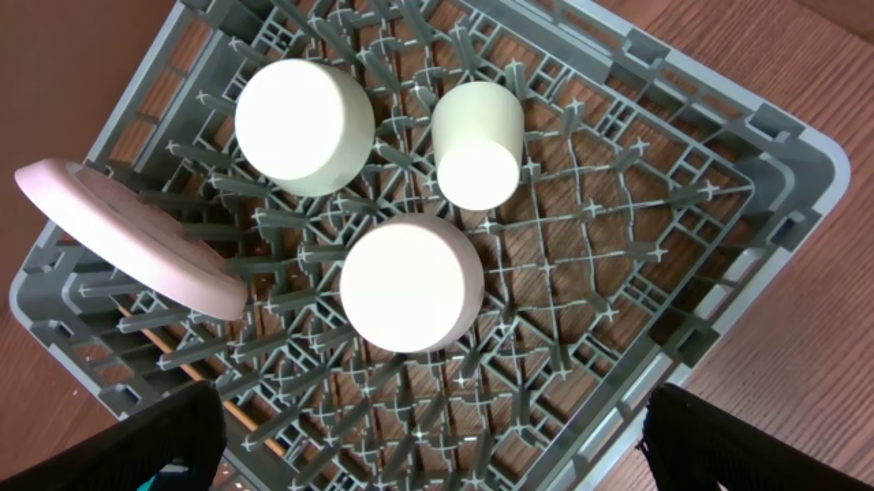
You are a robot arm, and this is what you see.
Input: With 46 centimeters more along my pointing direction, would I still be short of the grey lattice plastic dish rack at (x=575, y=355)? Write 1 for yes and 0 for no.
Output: 0
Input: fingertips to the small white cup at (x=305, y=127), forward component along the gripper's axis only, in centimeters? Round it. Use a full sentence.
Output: In the pointing direction, the distance still to close between the jaws and the small white cup at (x=305, y=127) is 29 centimeters.
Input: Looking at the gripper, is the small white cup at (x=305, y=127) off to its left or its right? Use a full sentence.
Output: With respect to the fingers, the small white cup at (x=305, y=127) is located on the left.
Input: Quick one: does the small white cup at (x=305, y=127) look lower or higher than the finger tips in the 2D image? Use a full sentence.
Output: The small white cup at (x=305, y=127) is higher in the 2D image.
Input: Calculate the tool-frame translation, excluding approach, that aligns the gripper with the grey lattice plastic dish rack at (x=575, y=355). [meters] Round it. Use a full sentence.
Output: The in-plane displacement from the gripper axis to the grey lattice plastic dish rack at (x=575, y=355) amounts to 0.12 meters to the right and 0.18 meters down.
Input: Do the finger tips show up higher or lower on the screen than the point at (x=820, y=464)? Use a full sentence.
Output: In the photo, the finger tips appear higher than the point at (x=820, y=464).
